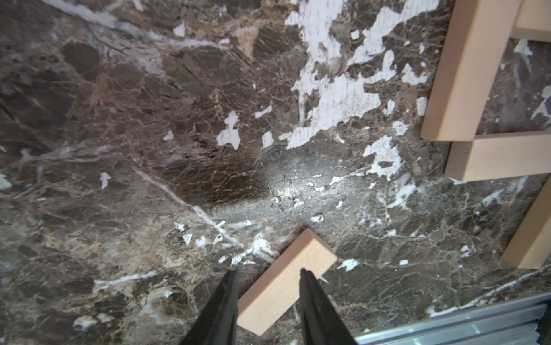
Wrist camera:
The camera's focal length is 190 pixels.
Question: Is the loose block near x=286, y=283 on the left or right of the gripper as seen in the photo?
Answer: right

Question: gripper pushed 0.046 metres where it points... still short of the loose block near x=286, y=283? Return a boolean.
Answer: False

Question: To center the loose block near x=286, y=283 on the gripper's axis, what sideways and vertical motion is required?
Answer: Right by 0.012 metres; down by 0.048 metres

